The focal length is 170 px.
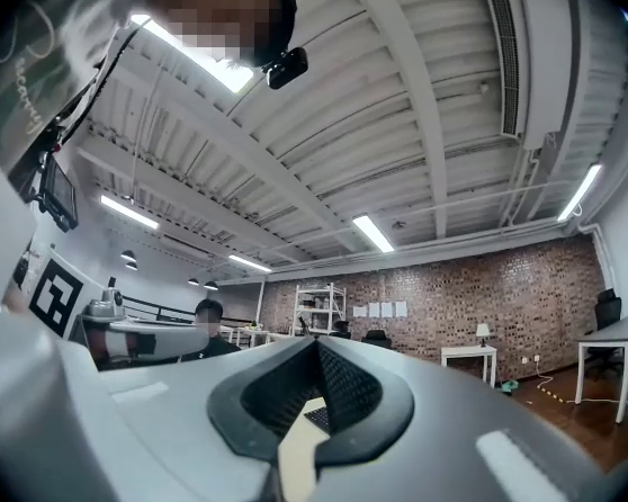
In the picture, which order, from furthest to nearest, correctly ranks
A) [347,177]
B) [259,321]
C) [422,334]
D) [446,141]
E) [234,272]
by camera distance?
[234,272] > [259,321] > [422,334] > [347,177] > [446,141]

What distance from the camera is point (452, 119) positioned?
43.81 inches

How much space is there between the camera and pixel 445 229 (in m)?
2.37

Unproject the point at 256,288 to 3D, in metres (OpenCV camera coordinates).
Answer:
(-2.263, 1.464, 6.362)

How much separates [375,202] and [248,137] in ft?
6.35

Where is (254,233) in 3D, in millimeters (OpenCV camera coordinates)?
(-1194, -355, 3336)

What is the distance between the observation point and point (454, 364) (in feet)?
6.62

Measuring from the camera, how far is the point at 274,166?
1.86 metres

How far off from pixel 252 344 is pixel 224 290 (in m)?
2.89

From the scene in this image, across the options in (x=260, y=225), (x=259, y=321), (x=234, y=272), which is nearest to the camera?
(x=260, y=225)

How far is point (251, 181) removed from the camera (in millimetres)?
2284

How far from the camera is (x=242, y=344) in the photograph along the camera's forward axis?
4.60m

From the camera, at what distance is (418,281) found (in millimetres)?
2946

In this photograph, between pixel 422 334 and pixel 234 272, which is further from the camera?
pixel 234 272

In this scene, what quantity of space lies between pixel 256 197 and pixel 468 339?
14.002ft

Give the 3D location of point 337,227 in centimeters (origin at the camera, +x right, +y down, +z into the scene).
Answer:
(39.2, -39.4, 285.3)

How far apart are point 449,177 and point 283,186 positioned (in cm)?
216.1

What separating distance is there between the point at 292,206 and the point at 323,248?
5.540 feet

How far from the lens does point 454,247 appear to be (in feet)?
8.74

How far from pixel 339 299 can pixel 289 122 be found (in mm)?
3491

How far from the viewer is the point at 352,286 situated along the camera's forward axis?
376.3 cm

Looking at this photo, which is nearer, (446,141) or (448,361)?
(446,141)

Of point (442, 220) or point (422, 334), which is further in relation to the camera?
point (422, 334)
